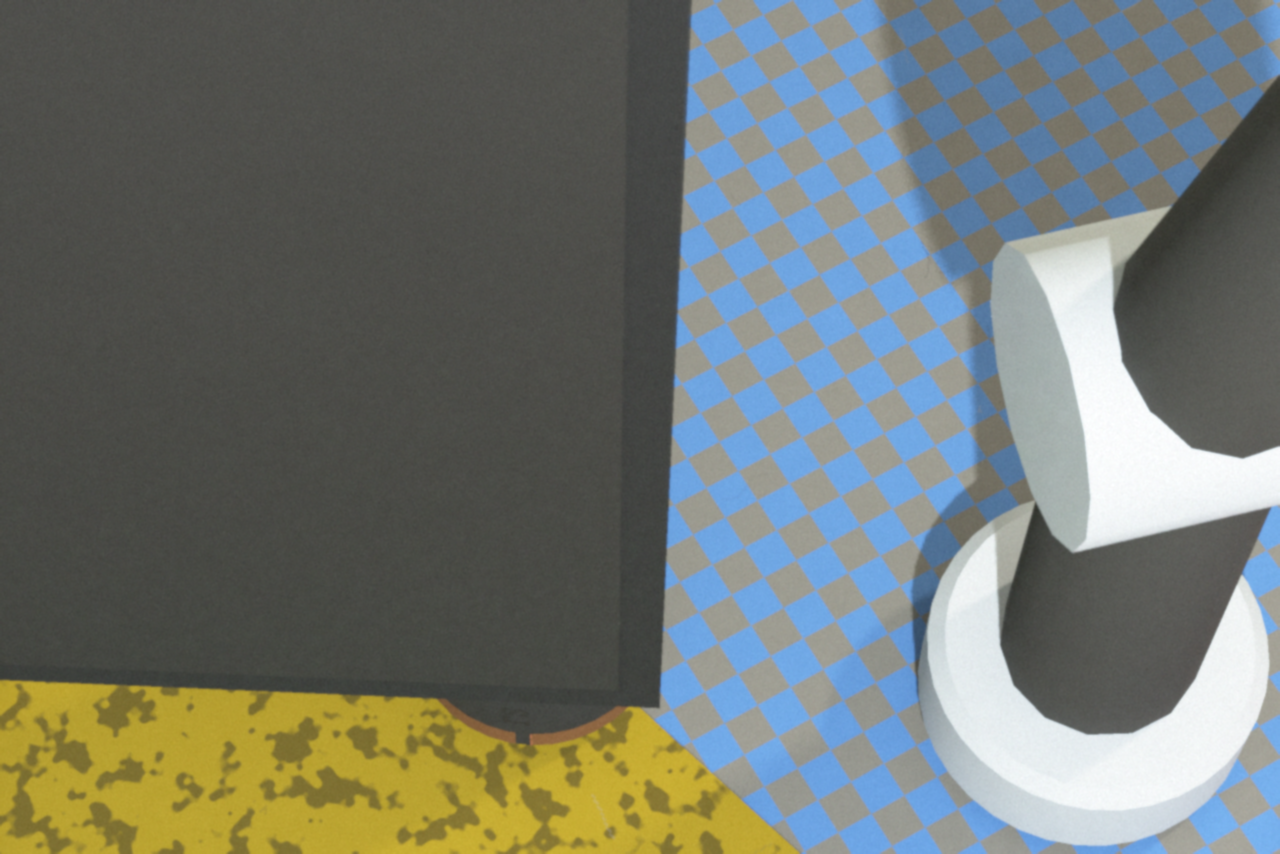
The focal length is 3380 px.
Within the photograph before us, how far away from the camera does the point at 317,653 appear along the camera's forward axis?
0.71 meters

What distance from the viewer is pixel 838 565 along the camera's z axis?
34.32 inches

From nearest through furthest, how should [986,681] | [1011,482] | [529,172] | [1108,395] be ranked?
[529,172], [1108,395], [986,681], [1011,482]

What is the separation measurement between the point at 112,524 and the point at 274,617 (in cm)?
5.2

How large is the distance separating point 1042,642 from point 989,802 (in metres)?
0.06

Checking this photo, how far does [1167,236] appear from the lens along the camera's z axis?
0.61 m

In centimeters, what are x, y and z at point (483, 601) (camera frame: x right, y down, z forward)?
(-3.1, 3.5, 67.7)

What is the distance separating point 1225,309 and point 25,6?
0.22 meters

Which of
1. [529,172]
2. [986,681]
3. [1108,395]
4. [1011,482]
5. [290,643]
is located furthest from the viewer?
[1011,482]

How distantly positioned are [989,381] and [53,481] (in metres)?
0.33

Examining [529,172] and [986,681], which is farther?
[986,681]

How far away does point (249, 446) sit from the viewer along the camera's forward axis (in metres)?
0.61

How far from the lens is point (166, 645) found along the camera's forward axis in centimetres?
70.7

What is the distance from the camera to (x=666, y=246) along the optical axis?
54.1 cm

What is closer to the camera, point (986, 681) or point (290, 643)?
point (290, 643)

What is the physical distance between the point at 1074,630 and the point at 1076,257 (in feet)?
0.42

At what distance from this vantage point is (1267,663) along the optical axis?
82.8 centimetres

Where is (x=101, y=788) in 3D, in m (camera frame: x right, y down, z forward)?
(-0.134, 0.090, 0.843)

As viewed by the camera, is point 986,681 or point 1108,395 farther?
point 986,681

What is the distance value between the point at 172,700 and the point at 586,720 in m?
0.11

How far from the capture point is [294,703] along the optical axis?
0.85 meters

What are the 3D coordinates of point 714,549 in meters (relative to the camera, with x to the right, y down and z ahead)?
(0.019, 0.032, 0.873)

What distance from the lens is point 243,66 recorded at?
1.624 ft
